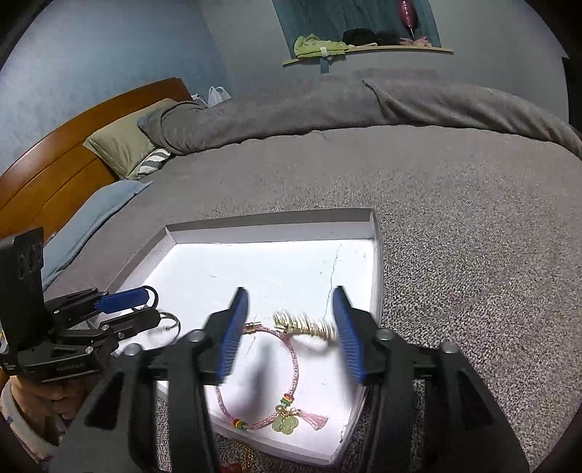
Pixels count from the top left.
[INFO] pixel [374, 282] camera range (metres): 0.16
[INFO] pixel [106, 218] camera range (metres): 0.59
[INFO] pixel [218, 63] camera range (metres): 1.72
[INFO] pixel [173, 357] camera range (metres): 0.06
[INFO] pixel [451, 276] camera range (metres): 0.14
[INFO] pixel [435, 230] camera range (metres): 0.18
